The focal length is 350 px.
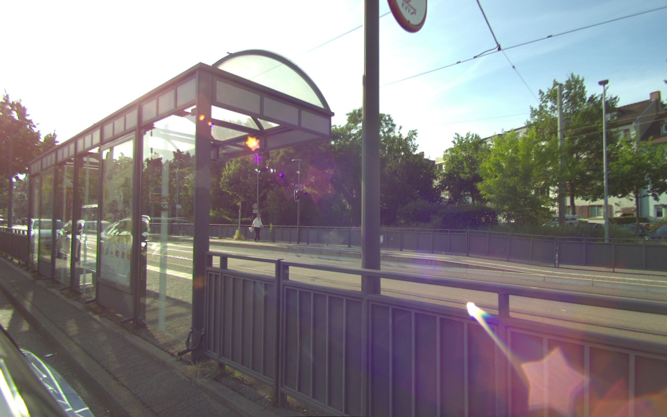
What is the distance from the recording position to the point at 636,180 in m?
19.2

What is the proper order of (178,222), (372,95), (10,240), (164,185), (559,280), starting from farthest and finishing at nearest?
(178,222) > (10,240) > (559,280) > (164,185) > (372,95)

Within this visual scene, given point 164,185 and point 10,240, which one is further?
point 10,240

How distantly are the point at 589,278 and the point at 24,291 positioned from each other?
39.8ft

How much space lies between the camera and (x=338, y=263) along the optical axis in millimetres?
13047

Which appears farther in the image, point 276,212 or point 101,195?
point 276,212

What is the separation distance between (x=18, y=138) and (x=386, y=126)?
55.5ft

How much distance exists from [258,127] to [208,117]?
82.2 inches

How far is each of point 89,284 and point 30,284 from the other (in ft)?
4.66

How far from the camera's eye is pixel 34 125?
14781 millimetres

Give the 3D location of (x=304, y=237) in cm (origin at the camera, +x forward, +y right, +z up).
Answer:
(1893, -133, -158)

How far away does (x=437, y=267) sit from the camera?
1090cm

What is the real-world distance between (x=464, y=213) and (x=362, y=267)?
555 inches

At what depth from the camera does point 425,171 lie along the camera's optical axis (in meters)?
34.2

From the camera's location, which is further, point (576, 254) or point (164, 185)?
point (576, 254)

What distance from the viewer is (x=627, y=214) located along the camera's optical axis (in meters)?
40.2

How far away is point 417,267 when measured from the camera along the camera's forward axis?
37.1 feet

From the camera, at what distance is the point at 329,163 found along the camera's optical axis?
104 feet

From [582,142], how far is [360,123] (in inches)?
1613

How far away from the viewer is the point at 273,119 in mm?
3678

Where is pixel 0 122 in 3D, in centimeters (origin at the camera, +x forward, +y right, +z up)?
(1336, -1265, 316)

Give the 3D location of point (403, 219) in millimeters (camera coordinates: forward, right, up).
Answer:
(27801, 6058, -961)

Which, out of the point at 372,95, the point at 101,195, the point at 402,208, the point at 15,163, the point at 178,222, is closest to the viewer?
the point at 372,95
